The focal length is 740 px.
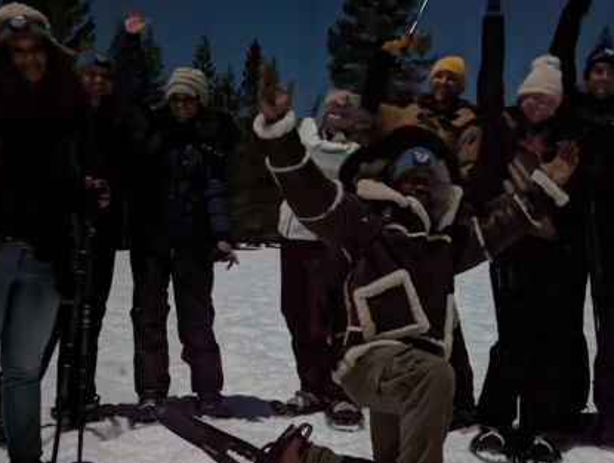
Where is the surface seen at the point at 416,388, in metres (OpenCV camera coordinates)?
(0.47, 0.67, 3.13)

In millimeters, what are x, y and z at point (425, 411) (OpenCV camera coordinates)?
(504, 763, 3113)

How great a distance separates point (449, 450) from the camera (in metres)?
4.67

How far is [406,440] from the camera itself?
10.4ft

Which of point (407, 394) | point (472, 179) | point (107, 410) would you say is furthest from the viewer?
point (107, 410)

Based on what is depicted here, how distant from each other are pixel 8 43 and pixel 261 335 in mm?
6117

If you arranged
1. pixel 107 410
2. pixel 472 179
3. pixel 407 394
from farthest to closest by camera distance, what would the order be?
1. pixel 107 410
2. pixel 472 179
3. pixel 407 394

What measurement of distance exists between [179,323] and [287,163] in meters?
2.69

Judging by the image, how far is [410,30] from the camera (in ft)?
14.4

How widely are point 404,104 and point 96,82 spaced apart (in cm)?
221

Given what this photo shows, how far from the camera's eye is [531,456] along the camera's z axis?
14.2ft

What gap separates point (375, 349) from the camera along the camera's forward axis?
3286mm

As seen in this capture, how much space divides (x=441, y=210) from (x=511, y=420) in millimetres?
1900

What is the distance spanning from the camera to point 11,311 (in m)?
3.65

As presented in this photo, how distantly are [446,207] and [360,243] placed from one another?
1.45ft

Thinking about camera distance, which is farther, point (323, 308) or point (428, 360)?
point (323, 308)

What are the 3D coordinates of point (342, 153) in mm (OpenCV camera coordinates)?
(239, -516, 4842)

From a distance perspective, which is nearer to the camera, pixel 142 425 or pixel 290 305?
pixel 142 425

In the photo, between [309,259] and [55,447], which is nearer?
[55,447]

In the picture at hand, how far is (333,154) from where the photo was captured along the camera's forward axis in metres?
4.85

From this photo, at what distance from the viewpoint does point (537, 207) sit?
3596 mm

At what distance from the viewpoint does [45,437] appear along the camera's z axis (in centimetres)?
505

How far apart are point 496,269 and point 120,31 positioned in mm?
3165
